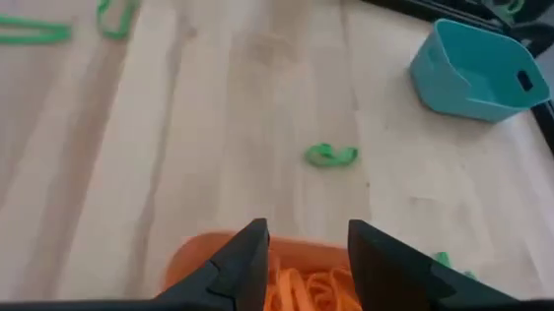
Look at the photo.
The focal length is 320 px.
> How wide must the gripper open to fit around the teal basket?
I'd say 16.6cm.
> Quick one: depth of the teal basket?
44.8cm or so.
